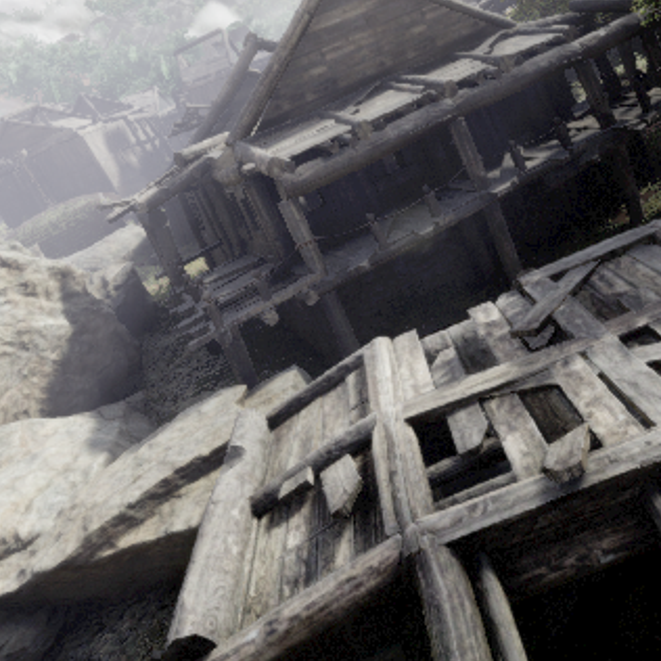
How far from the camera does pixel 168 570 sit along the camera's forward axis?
38.4 ft

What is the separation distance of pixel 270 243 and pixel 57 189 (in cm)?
4933

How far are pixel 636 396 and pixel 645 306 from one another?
6.00 feet

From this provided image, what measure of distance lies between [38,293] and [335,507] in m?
15.9

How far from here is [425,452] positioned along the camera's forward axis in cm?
737

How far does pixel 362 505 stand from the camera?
21.7ft

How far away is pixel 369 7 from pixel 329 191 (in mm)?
4743

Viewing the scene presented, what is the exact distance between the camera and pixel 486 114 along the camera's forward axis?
59.7 feet

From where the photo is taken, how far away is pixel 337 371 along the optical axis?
383 inches

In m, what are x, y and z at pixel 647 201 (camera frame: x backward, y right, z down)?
(-18.45, 9.30, -3.79)

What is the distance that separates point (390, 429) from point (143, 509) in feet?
18.8

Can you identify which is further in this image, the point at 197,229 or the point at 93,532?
the point at 197,229

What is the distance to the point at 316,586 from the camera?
5.67 metres

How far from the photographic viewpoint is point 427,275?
59.2ft

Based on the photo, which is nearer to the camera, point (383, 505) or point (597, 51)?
point (383, 505)

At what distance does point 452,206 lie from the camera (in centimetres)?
1579

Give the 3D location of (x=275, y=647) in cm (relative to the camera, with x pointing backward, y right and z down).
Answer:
(-564, -42, 261)

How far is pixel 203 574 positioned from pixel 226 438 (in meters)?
5.15

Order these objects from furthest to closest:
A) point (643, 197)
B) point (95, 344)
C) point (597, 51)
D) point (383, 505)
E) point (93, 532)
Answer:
point (95, 344)
point (643, 197)
point (597, 51)
point (93, 532)
point (383, 505)

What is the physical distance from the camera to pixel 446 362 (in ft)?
27.5

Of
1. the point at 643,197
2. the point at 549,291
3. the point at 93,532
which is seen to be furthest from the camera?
the point at 643,197

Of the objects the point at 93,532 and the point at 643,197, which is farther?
the point at 643,197

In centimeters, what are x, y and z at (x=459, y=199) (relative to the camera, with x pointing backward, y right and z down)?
(-1607, 322, -321)
